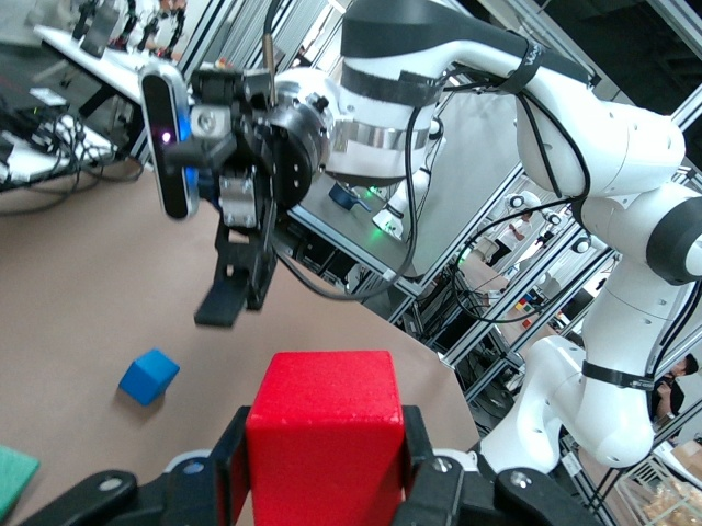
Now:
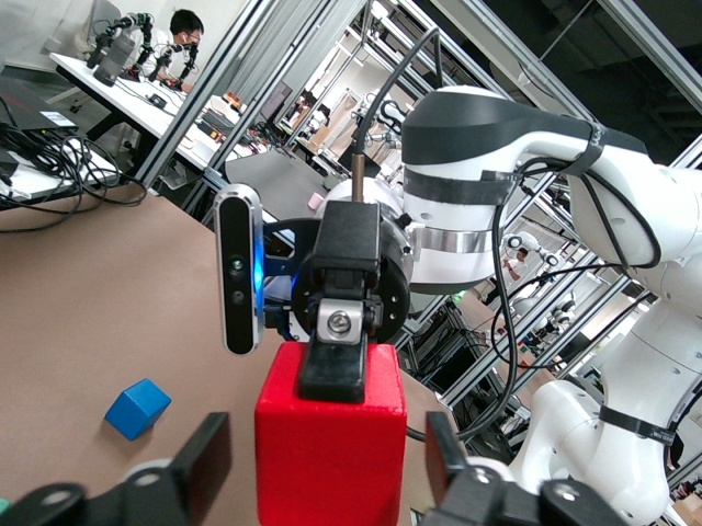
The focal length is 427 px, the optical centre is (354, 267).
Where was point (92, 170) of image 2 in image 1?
[87, 148]
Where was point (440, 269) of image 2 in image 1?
moved
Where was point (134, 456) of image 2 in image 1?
[149, 420]
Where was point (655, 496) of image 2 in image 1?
[639, 440]
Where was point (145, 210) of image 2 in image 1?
[142, 186]
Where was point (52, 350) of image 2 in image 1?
[63, 325]
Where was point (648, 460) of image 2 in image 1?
[631, 407]
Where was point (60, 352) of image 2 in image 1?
[72, 327]
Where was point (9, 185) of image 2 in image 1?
[7, 168]
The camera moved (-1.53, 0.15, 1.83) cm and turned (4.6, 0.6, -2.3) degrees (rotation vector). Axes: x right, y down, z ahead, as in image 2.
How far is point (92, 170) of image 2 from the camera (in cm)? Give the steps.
In image 1: (87, 148)
Lens distortion: small
Corrected for the turn = (87, 148) rotated by (-4.6, -0.6, 2.3) degrees = (90, 173)
Parallax in y = 173 - 170 = 3 px, too small to triangulate
Estimated depth ≈ 92.8 cm
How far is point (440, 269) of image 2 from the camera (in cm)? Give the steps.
In image 1: it moved, so can't triangulate
Estimated depth ≈ 37.8 cm
